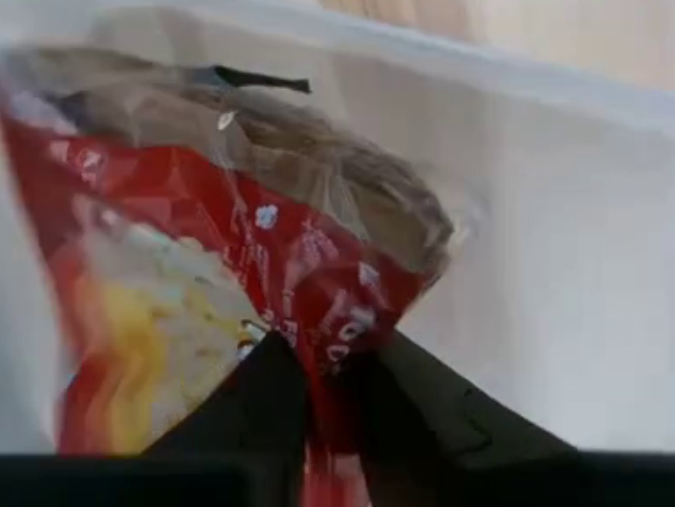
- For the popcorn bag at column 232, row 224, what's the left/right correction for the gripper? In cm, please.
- left 1.7cm
